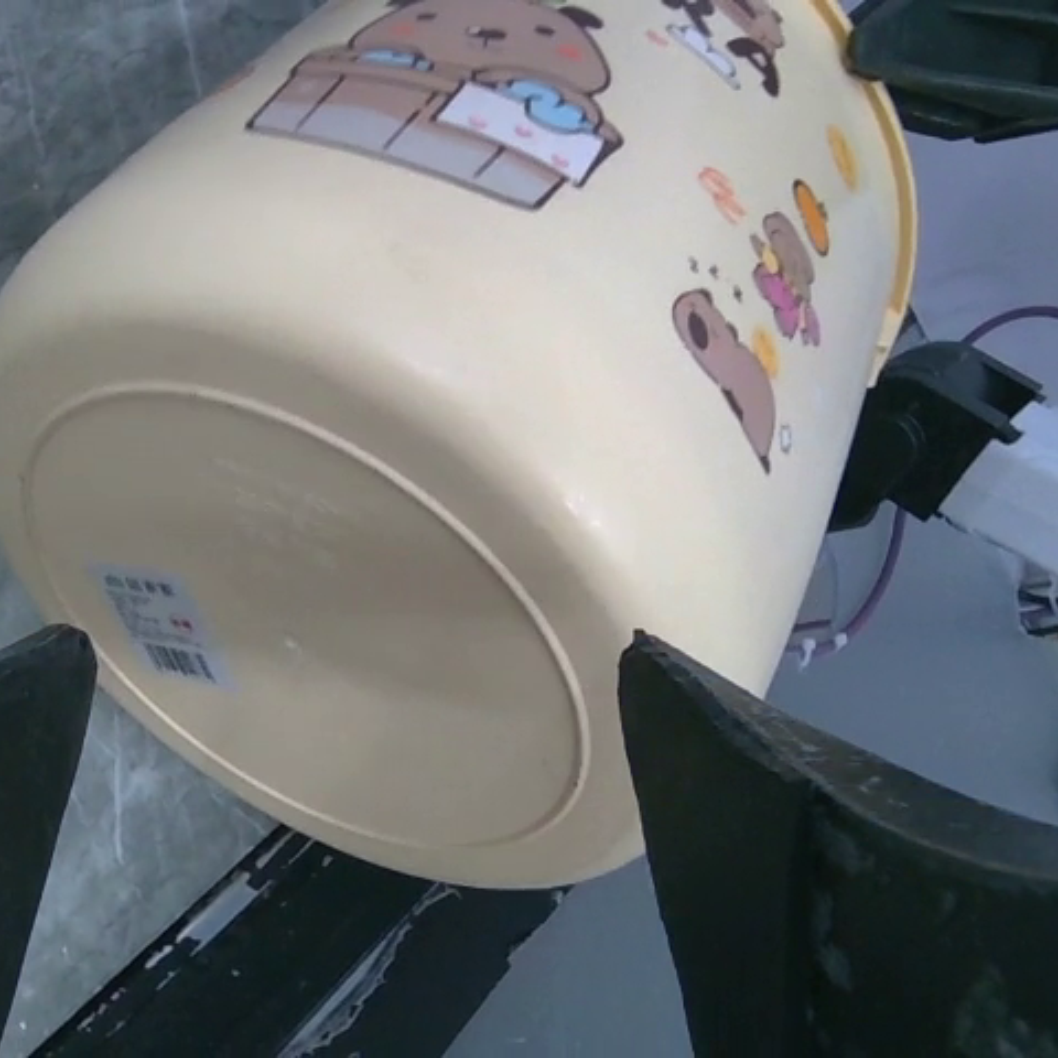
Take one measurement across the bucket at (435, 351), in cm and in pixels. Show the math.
Physical size: about 16.1 cm
Opposite edges: (47, 236), (828, 513)
Size in pixels = sqrt((828 - 47)^2 + (513 - 236)^2) = 829 px
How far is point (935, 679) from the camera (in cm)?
65.9
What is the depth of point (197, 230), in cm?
15.2
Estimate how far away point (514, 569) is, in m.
0.151
